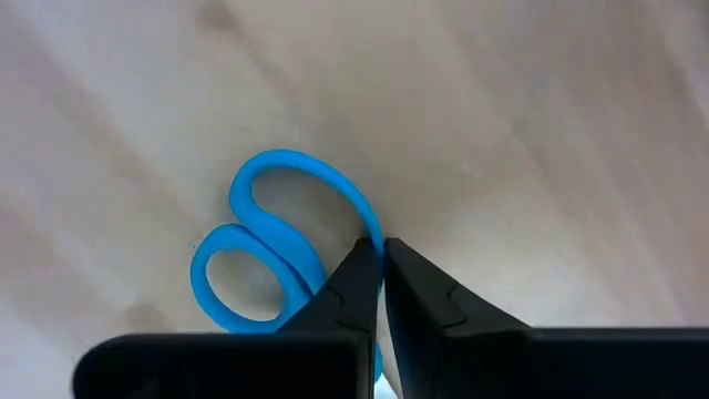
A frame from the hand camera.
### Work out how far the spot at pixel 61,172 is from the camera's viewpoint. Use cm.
10.7

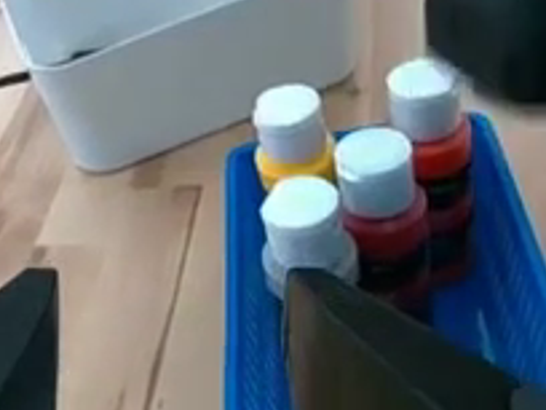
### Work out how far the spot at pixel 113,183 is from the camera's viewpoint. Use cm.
49.2

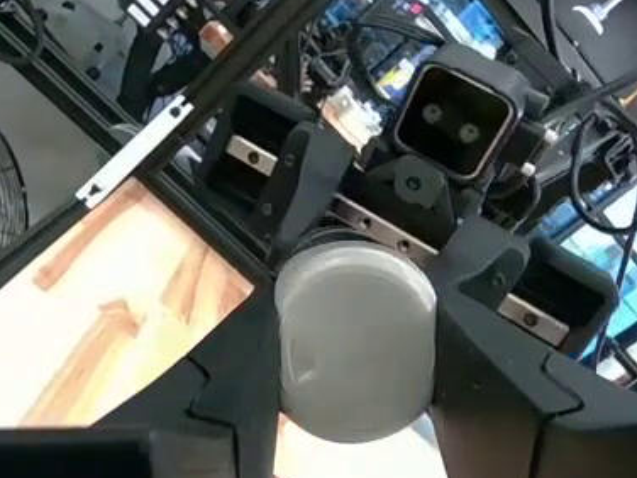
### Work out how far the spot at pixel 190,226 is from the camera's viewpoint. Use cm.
63.0

